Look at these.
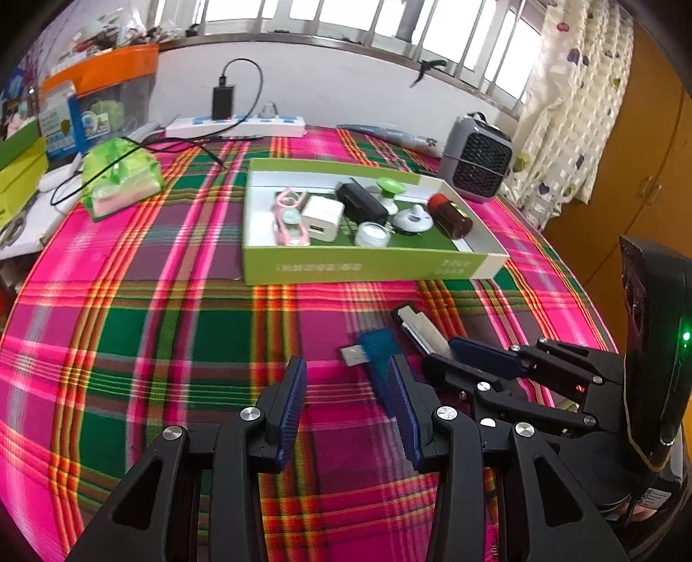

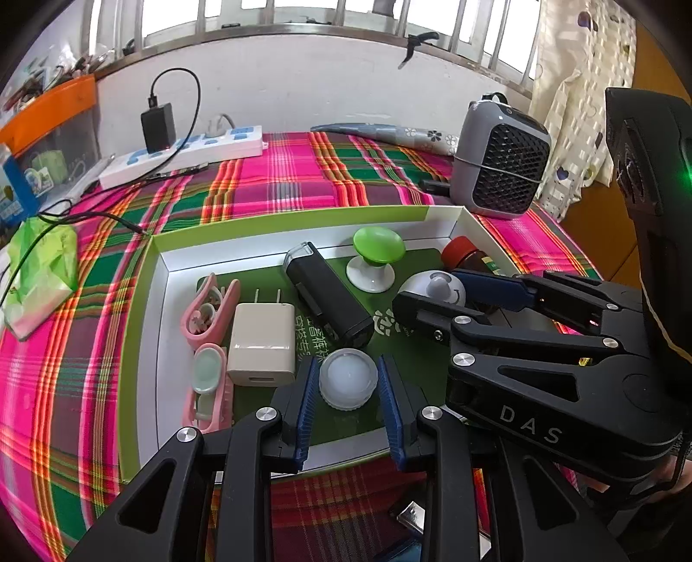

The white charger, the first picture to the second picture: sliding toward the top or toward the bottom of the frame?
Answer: toward the bottom
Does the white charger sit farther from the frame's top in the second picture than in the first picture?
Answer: yes
